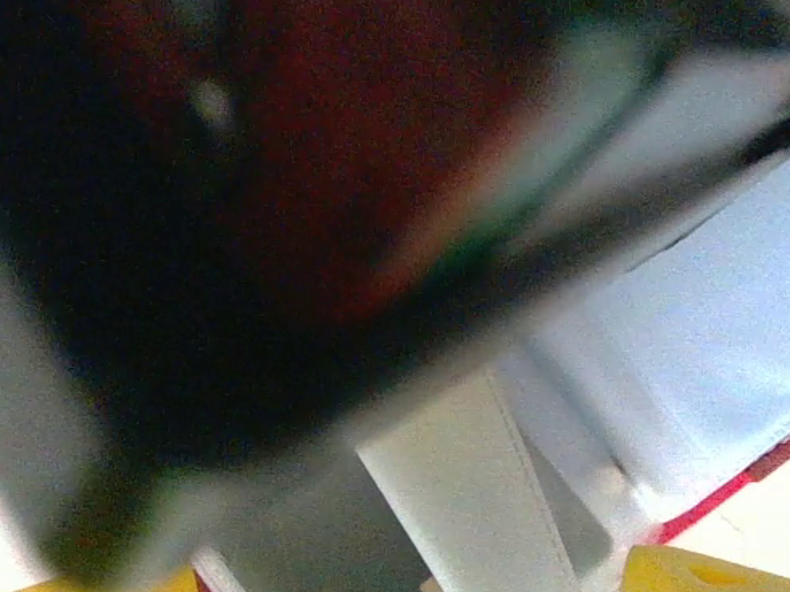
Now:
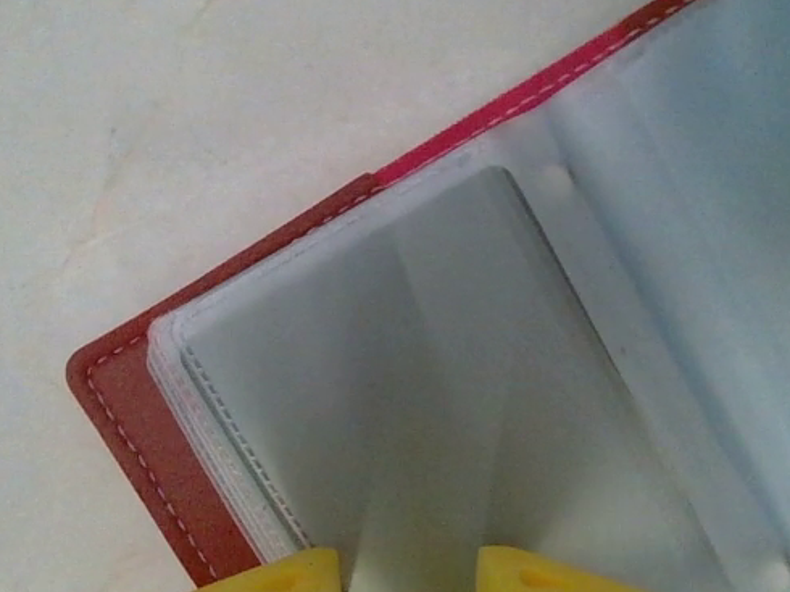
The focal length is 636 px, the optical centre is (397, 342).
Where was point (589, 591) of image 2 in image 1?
on the gripper
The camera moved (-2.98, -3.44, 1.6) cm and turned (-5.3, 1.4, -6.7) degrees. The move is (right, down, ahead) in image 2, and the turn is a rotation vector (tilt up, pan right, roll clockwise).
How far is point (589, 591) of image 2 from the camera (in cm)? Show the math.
Match in image 1: it moves with the camera, so can't triangulate
Depth by eye ~ 7.4 cm
